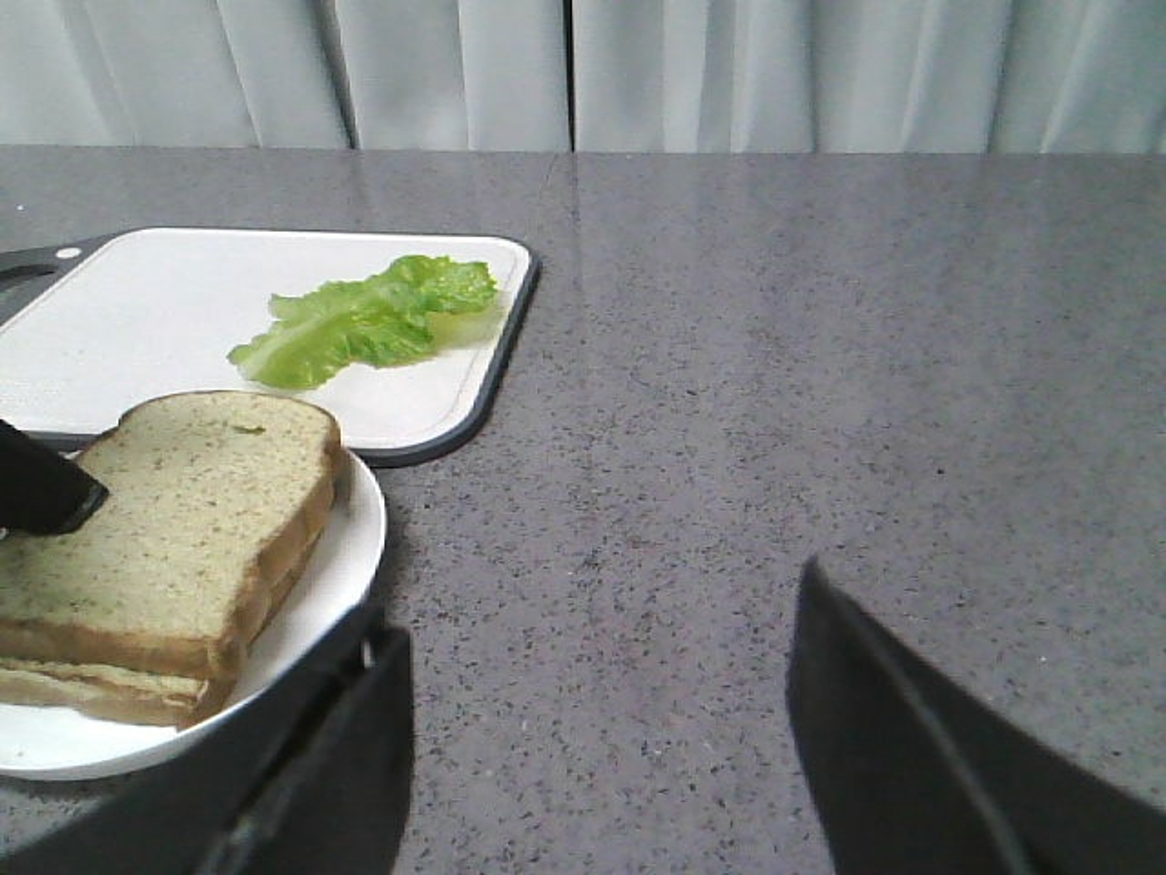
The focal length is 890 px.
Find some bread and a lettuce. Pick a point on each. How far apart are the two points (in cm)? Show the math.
Bread: pixel (221, 478), depth ≈ 36.6 cm
Lettuce: pixel (370, 319), depth ≈ 50.3 cm
Difference across the image ≈ 8.4 cm
Depth difference = 50.3 - 36.6 = 13.7 cm
Straight-line distance = sqrt(difference across the image^2 + depth difference^2) = sqrt(8.4^2 + 13.7^2) = 16.1 cm
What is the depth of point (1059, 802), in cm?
6.8
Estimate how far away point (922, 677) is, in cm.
8.9
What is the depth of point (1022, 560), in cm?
36.7
